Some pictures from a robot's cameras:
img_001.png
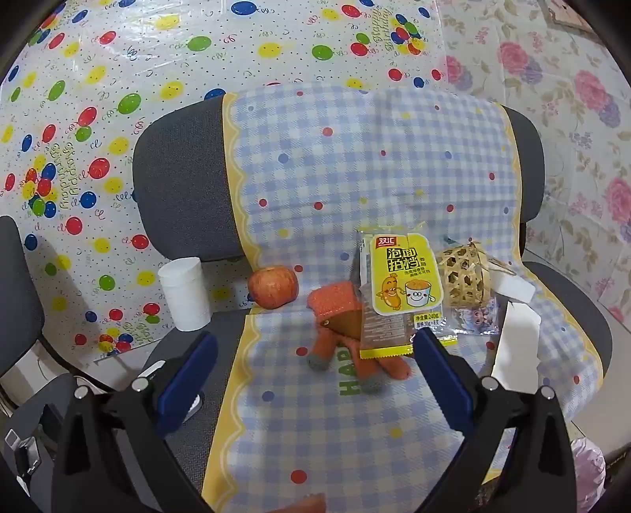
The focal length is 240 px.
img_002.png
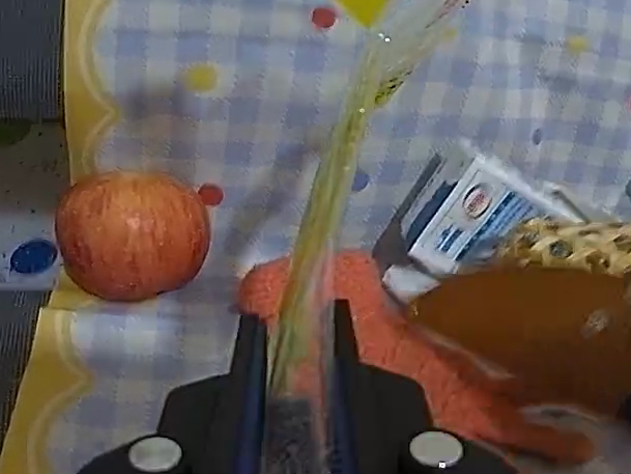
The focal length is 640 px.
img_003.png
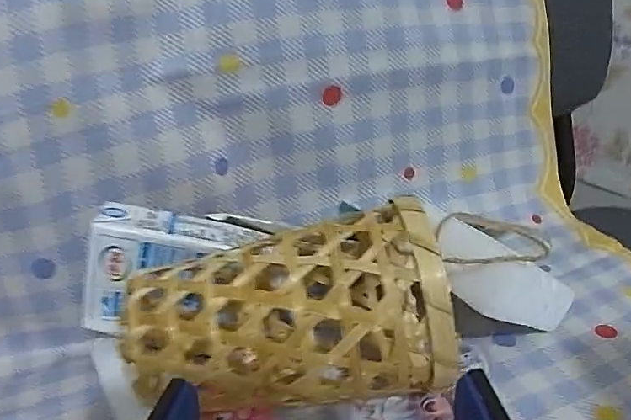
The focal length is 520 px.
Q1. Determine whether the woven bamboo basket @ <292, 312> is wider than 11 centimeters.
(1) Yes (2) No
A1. 2

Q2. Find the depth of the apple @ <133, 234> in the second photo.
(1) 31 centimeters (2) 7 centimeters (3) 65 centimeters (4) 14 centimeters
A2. 1

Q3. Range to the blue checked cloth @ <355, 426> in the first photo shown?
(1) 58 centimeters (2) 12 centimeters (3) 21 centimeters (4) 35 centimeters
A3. 3

